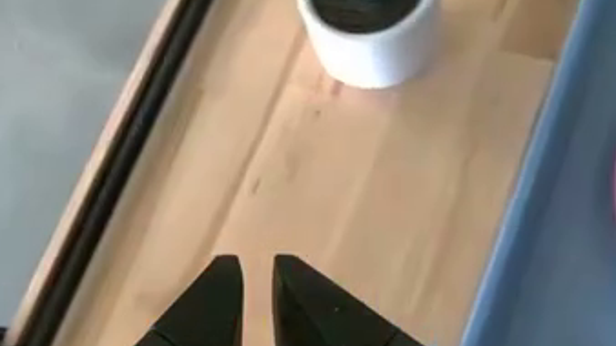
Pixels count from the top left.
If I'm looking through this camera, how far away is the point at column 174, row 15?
20.0 inches

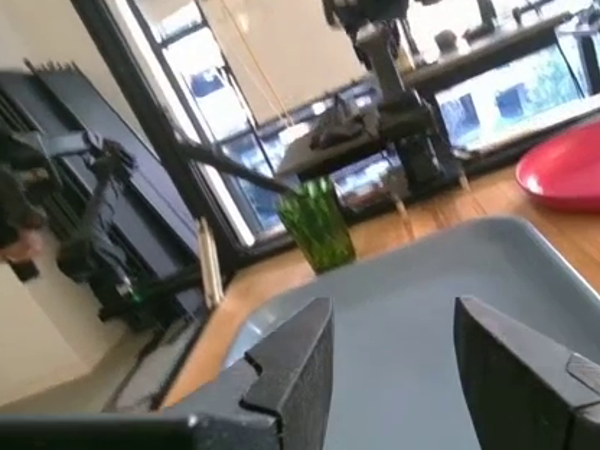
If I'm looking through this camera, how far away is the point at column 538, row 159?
23.9 inches

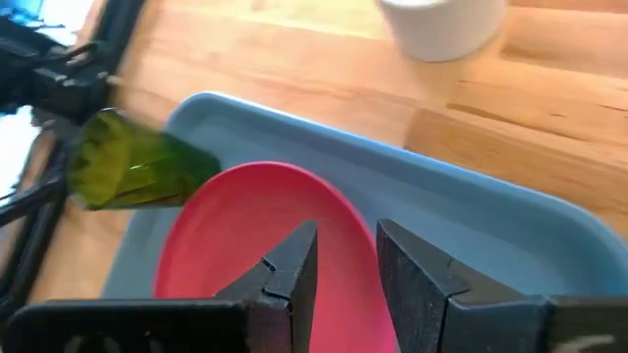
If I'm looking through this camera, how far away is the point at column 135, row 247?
15.2 inches

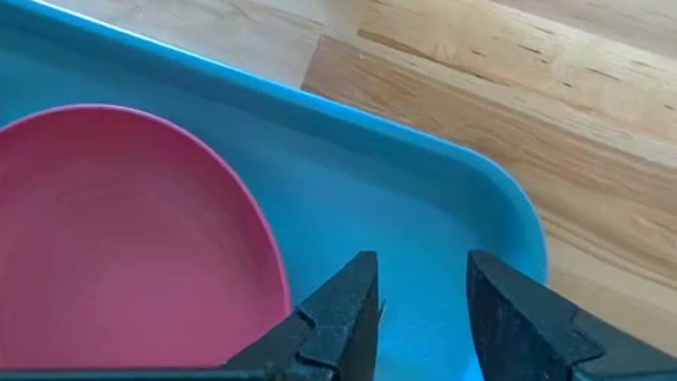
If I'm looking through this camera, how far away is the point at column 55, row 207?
12.7 inches

